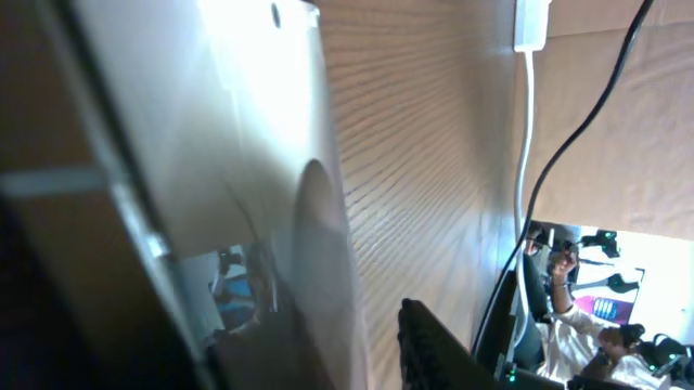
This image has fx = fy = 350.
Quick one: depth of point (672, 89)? about 65.0 centimeters
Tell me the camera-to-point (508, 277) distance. about 48.4 centimeters
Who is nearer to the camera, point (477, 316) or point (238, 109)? point (238, 109)
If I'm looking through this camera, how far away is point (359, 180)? about 12.6 centimeters
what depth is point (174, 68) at about 6.2 centimeters
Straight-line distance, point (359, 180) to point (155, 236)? about 7.5 centimeters
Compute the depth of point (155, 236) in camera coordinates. about 6.3 centimeters
